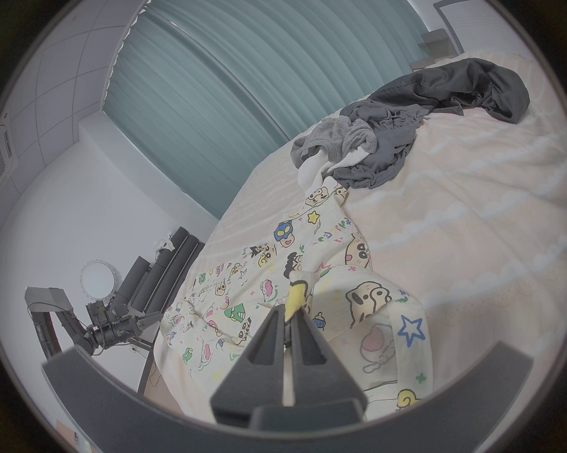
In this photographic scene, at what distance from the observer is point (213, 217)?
7.775ft

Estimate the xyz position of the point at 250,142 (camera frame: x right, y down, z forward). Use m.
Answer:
(-0.328, -0.853, 1.408)

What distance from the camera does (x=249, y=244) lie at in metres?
0.40

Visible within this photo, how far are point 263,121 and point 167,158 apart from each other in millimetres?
1418

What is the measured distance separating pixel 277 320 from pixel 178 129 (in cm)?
207.2

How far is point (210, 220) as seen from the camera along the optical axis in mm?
2292

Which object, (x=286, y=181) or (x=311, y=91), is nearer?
(x=286, y=181)

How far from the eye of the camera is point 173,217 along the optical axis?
6.009ft

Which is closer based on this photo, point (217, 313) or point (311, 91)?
point (217, 313)

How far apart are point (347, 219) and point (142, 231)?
2.35 metres

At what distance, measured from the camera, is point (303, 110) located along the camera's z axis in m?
1.10

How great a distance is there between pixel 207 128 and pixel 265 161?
839mm

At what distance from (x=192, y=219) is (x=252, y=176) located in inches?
57.30

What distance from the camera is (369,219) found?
197 mm

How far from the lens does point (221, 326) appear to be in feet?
0.79

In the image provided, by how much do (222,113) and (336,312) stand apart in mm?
1709

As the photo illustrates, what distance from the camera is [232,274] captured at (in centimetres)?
32.9

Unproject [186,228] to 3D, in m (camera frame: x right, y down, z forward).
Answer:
(-1.353, 0.019, 1.937)

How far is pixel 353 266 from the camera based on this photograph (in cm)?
15.5

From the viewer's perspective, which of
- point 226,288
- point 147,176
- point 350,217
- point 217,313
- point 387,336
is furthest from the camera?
point 147,176

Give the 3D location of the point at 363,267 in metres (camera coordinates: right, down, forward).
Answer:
(0.089, 0.045, 0.153)

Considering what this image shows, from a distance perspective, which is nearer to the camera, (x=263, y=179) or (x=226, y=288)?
(x=226, y=288)

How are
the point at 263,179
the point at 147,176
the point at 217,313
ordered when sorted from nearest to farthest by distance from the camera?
the point at 217,313 → the point at 263,179 → the point at 147,176
